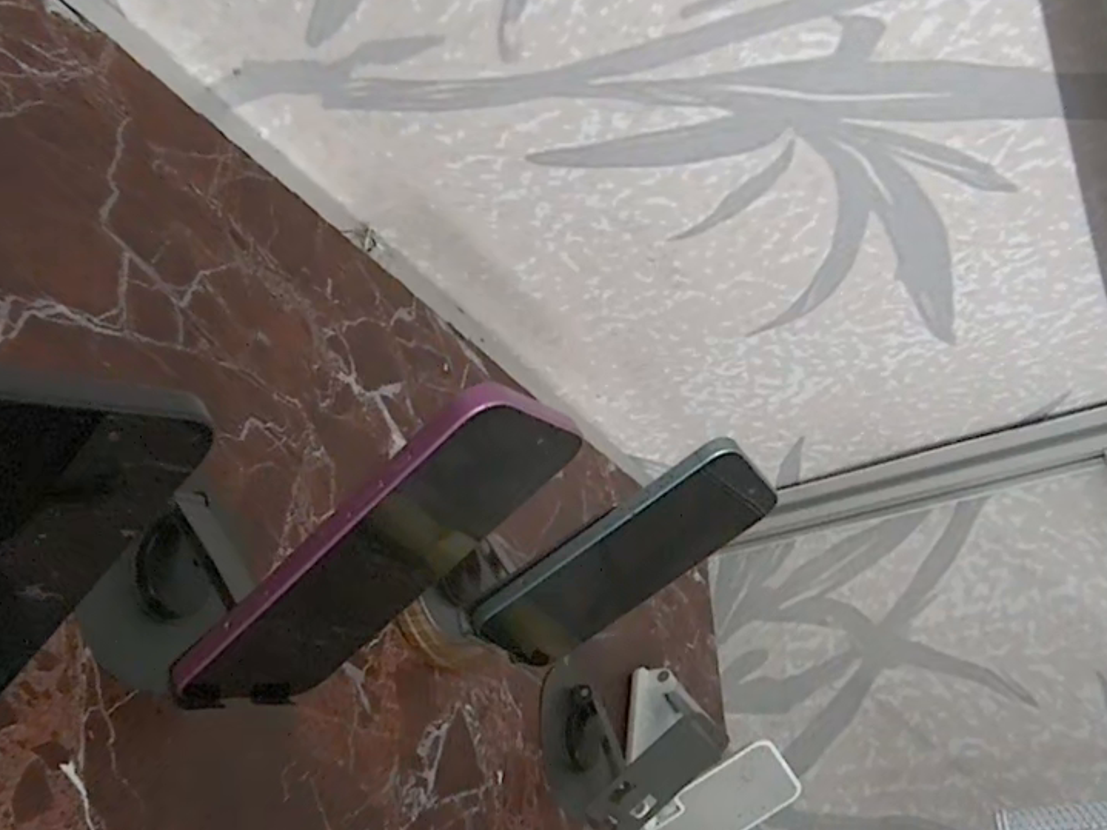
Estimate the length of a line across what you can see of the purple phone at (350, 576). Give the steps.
Physical span ≈ 15.2 cm
Edge pixels: (210, 705), (539, 405)
Span in pixels = sqrt((539 - 210)^2 + (705 - 405)^2) = 445 px
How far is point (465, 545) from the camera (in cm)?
36.1
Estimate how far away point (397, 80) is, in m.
0.527
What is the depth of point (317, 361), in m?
0.509
